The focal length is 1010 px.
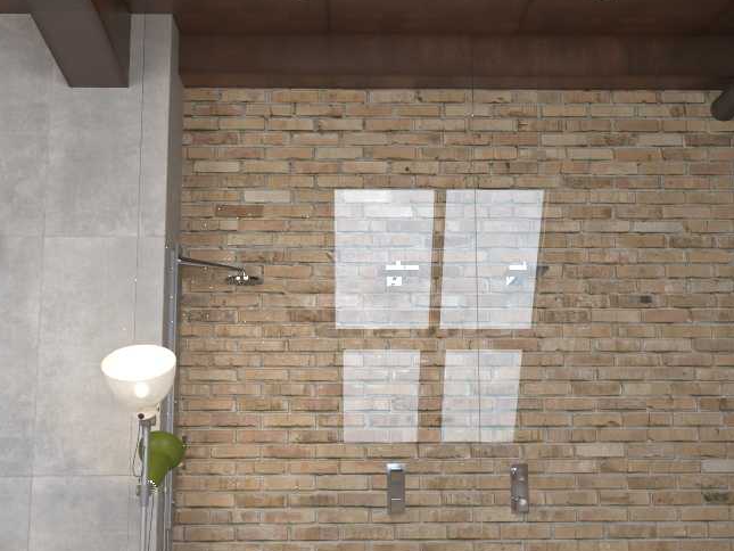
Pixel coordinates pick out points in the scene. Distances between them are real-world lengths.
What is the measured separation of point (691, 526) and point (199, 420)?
2.03 m

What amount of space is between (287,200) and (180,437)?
107 cm

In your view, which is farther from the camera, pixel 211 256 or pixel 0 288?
pixel 0 288

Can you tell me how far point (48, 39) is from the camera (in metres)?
4.56

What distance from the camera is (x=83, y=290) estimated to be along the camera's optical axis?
4795 millimetres

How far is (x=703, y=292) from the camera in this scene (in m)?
4.20

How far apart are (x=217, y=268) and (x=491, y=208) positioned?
46.0 inches

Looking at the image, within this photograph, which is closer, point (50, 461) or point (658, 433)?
point (658, 433)

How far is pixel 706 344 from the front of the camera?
4.17 meters

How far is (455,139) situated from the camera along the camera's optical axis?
170 inches

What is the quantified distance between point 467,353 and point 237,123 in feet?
4.50

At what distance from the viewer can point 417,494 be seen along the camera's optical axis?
4.03 meters

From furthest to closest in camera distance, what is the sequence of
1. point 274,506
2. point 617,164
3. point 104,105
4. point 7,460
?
1. point 104,105
2. point 7,460
3. point 617,164
4. point 274,506

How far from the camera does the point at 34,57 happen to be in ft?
16.4

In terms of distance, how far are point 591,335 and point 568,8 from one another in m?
1.44

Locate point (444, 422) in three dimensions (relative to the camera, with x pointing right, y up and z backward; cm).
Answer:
(31, -60, -409)

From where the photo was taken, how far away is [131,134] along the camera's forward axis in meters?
4.94

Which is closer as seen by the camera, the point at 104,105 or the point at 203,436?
the point at 203,436

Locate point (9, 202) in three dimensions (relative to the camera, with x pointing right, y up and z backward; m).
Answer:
(-1.72, 0.35, -4.87)

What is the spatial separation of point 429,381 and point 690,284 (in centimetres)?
117

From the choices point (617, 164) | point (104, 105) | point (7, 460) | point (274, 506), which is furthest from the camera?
point (104, 105)

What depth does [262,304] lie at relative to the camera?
164 inches

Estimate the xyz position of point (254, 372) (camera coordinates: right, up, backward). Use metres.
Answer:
(-0.46, -0.40, -4.11)
